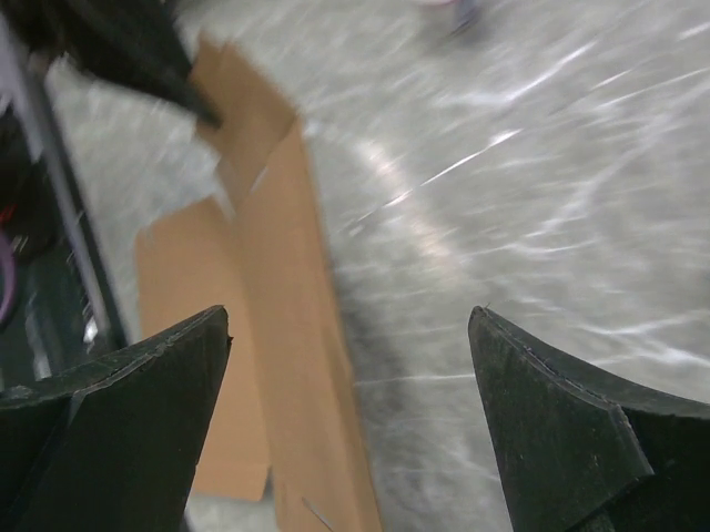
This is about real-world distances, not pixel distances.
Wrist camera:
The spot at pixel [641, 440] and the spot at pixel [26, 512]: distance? 3.5 inches
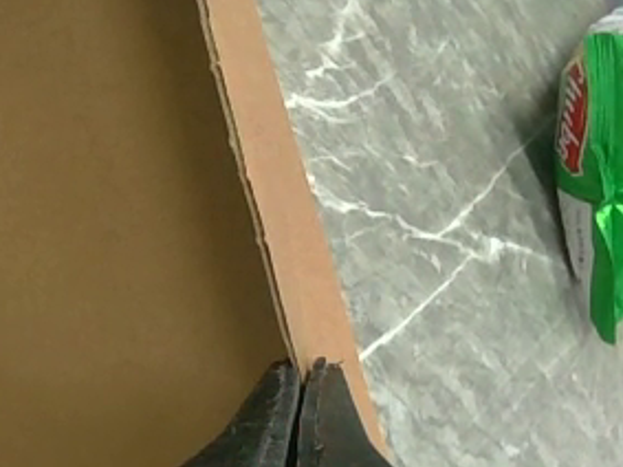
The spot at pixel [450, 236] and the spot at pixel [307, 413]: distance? 12.3 inches
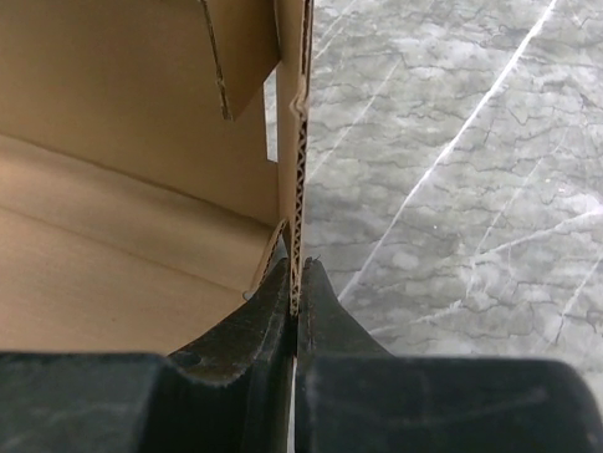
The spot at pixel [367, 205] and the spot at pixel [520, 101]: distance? 3.4 inches
